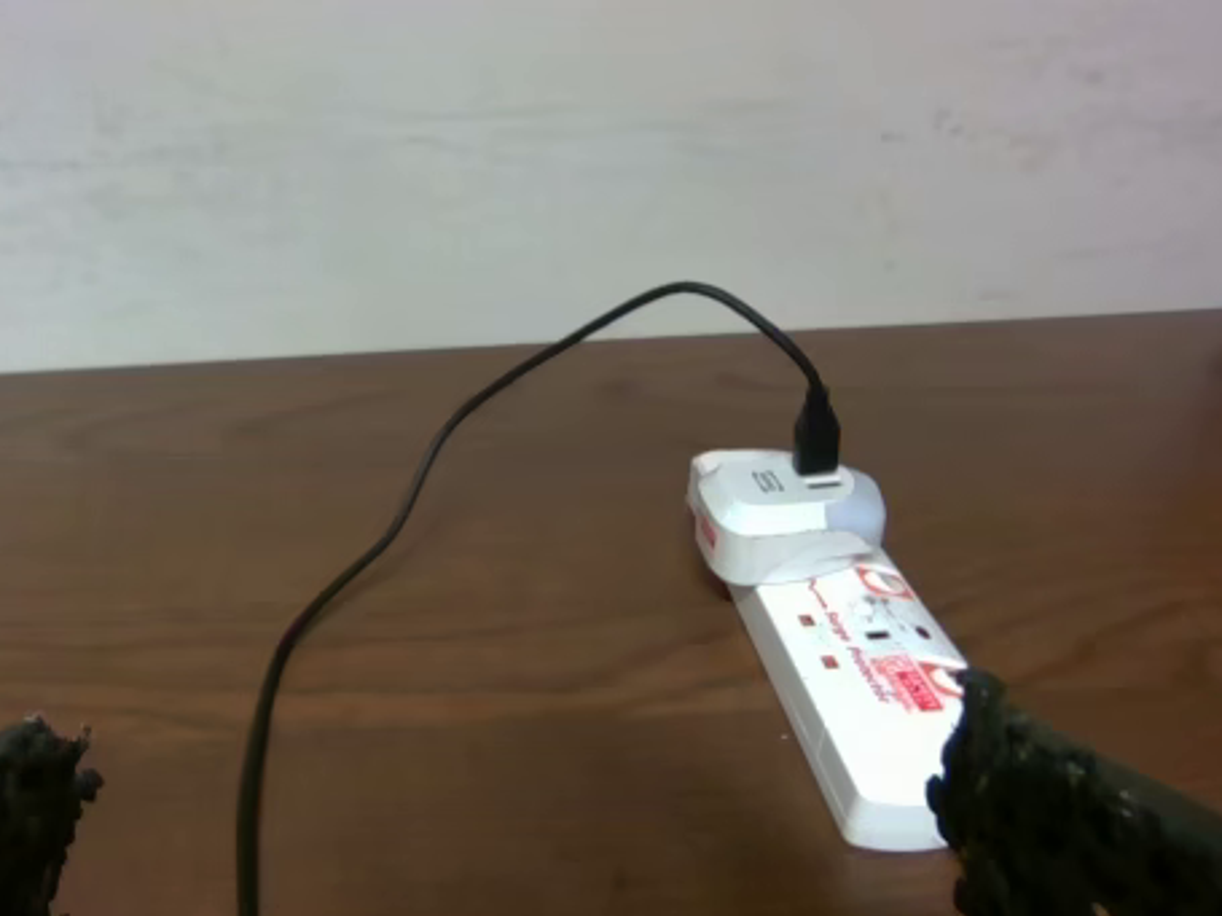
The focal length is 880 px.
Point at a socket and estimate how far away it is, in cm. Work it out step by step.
Location: (844, 646)
Edge pixels: (795, 736), (961, 660)
Size in pixels = √((961 − 795)² + (736 − 660)²) = 183 px
Physical size ≈ 6.4 cm
Distance = focal length × physical size / size in pixels = 880 × 6.4 / 183 = 30.8 cm
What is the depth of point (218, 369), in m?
0.615
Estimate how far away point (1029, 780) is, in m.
0.080
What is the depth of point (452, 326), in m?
0.620
